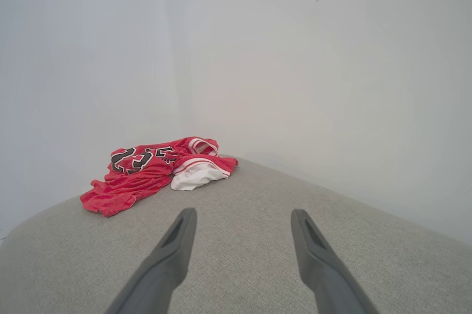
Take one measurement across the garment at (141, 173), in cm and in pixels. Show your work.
Physical size ≈ 27.2 cm
Edges: (89, 190), (217, 149)
Size in the image = sqrt((217 - 89)^2 + (190 - 149)^2) = 134 px
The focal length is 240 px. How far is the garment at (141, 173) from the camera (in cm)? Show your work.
Depth = focal length * physical size / size in the image = 240 * 27.2 / 134 = 48.7 cm
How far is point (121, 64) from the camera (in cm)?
81.6
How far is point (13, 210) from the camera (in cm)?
70.9
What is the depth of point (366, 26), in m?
0.447
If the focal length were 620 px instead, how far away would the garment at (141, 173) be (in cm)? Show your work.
Depth = focal length * physical size / size in the image = 620 * 27.2 / 134 = 125.9 cm
